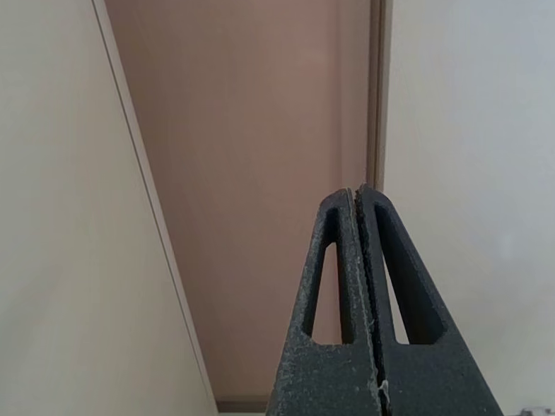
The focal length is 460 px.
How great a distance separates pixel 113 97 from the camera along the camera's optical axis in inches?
19.92

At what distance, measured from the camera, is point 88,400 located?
16.42 inches

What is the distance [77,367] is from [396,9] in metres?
0.45

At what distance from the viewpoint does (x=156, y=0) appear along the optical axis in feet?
1.84

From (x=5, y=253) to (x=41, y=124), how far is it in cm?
10.9

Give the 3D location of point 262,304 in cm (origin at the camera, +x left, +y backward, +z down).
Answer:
(2.4, -79.2, 16.6)

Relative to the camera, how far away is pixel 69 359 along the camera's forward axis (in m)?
0.40

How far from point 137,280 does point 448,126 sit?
39.9 cm

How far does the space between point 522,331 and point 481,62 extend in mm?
431

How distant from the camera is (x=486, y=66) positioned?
48.5cm

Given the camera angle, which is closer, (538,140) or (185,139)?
(538,140)

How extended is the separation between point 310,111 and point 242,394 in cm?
61.0

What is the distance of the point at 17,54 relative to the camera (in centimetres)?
35.5

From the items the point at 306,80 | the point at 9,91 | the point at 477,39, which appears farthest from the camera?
the point at 306,80

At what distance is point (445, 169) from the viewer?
0.55 metres

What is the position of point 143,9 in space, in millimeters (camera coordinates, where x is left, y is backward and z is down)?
(158, -567, -236)

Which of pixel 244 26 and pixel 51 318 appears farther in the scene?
pixel 244 26

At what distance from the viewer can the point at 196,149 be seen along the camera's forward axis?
65.7 centimetres

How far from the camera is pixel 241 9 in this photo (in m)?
0.55

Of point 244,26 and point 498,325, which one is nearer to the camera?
point 244,26

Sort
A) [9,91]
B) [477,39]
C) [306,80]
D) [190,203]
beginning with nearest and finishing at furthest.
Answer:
[9,91], [477,39], [306,80], [190,203]

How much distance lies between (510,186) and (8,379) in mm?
548

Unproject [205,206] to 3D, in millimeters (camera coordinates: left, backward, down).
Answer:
(107, -705, -2)
